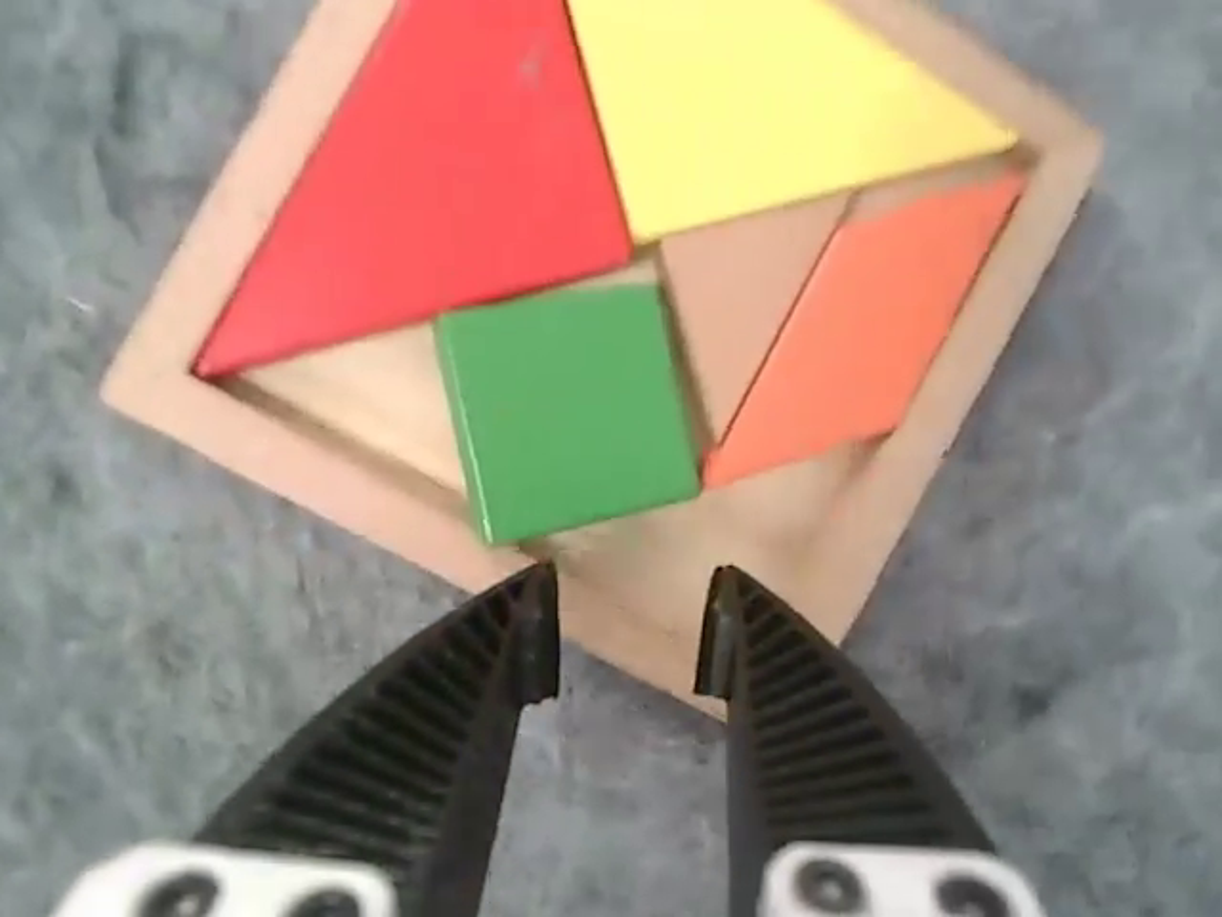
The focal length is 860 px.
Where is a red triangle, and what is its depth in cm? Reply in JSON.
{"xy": [455, 186], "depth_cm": 13.8}
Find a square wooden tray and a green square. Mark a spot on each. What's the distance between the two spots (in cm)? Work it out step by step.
Square wooden tray: at (346, 434), depth ≈ 14.2 cm
Green square: at (562, 386), depth ≈ 13.8 cm
Offset across the image ≈ 3.6 cm
Depth offset = 14.2 − 13.8 = 0.4 cm
Total distance = √(offset across the image² + depth offset²) = √(3.6² + 0.4²) = 3.6 cm
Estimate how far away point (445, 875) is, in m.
0.082
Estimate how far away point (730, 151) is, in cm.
14.4
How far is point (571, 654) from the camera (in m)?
0.152
